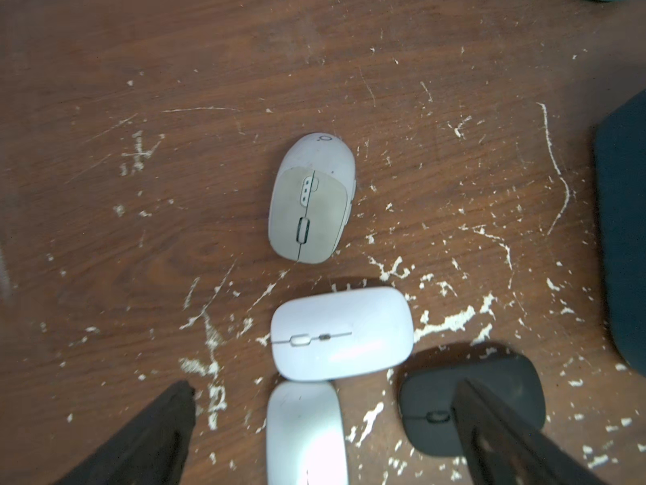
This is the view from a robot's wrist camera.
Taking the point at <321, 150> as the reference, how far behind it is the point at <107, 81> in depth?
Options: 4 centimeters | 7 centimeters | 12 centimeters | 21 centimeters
4 centimeters
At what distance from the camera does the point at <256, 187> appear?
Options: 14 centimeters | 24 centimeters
24 centimeters
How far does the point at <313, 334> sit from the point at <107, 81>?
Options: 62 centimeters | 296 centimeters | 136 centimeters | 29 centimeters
29 centimeters
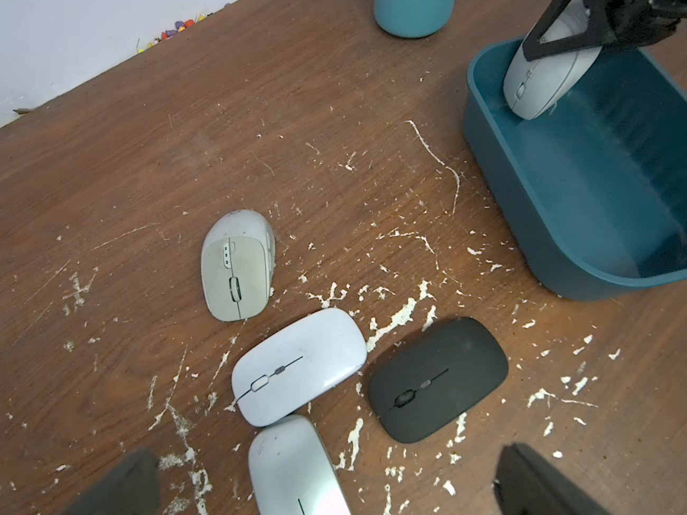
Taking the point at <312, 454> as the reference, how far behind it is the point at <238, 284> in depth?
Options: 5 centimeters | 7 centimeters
5 centimeters
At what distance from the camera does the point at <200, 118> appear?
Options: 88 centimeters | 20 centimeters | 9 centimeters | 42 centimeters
42 centimeters
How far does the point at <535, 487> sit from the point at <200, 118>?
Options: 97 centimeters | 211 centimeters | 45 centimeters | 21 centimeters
45 centimeters
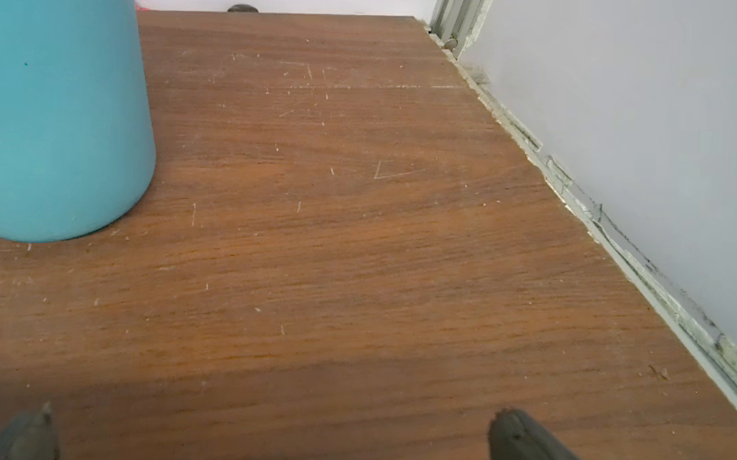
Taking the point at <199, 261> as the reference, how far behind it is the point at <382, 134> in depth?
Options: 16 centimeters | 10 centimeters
10 centimeters
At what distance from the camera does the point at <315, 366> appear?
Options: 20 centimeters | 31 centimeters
20 centimeters
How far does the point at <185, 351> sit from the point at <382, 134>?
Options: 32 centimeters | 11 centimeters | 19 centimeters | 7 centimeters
19 centimeters
